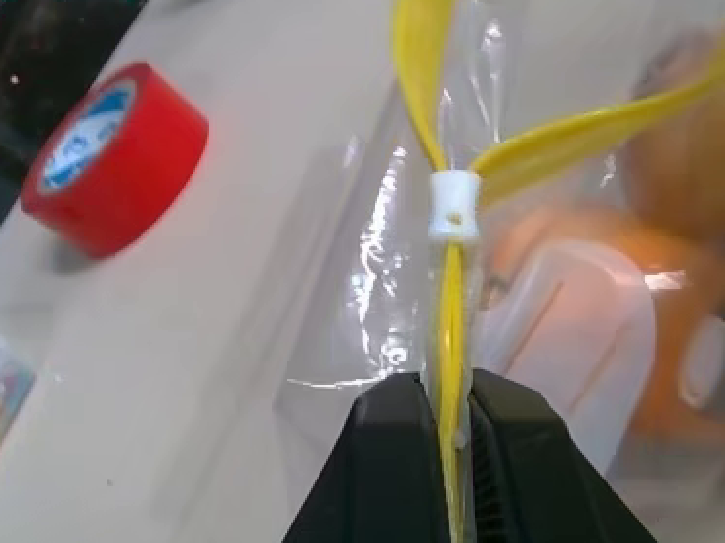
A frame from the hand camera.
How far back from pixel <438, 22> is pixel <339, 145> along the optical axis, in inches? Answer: 8.9
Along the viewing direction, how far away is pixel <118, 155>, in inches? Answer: 15.7
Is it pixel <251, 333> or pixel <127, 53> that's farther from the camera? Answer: pixel <127, 53>
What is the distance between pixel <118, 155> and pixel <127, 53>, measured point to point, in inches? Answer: 10.6
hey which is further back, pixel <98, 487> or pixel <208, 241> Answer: pixel <208, 241>
